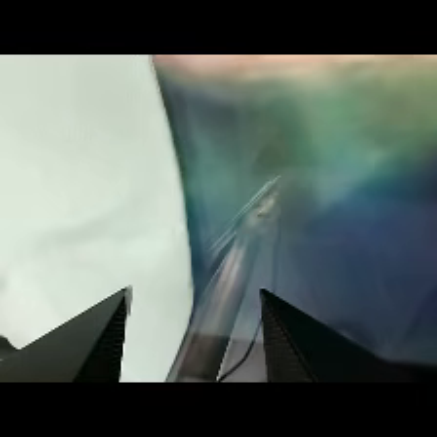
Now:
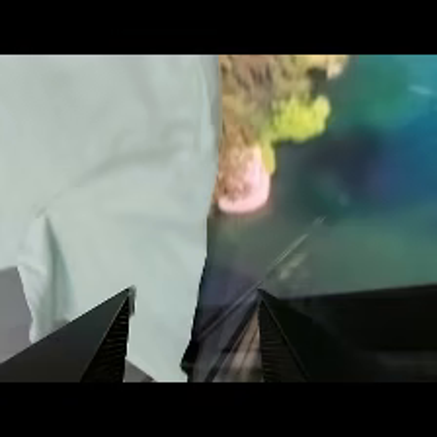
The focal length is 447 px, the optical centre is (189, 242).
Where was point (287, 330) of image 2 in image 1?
on the gripper
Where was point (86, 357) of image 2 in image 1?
on the gripper
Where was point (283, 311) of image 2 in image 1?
on the gripper
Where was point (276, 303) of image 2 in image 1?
on the gripper
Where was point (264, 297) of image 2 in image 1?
on the gripper
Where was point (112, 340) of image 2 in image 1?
on the gripper
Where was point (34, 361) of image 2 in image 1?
on the gripper
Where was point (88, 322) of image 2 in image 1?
on the gripper
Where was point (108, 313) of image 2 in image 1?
on the gripper
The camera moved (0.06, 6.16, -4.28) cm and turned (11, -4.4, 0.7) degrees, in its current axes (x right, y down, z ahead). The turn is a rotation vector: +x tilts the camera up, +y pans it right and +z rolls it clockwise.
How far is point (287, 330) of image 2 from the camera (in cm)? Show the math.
Same point in image 1: it moves with the camera, so can't triangulate
Depth by eye: about 15.5 cm
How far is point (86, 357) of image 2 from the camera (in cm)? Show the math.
Same point in image 1: it moves with the camera, so can't triangulate
Depth by eye: about 13.7 cm
